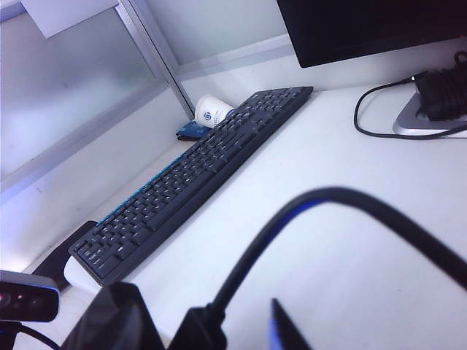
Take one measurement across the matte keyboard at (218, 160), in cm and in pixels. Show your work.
Real size ≈ 43.8 cm
Opposite edges: (87, 270), (307, 87)
Size in the image = √((307 − 87)² + (270 − 87)²) = 286 px
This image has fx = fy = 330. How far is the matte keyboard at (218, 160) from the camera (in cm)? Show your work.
Distance = focal length × real size ÷ size in the image = 330 × 43.8 ÷ 286 = 50.5 cm
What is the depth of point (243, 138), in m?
0.51
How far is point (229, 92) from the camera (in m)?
0.76
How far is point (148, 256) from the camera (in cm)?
40.4
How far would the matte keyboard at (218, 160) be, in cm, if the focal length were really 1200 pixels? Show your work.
Distance = focal length × real size ÷ size in the image = 1200 × 43.8 ÷ 286 = 183.8 cm
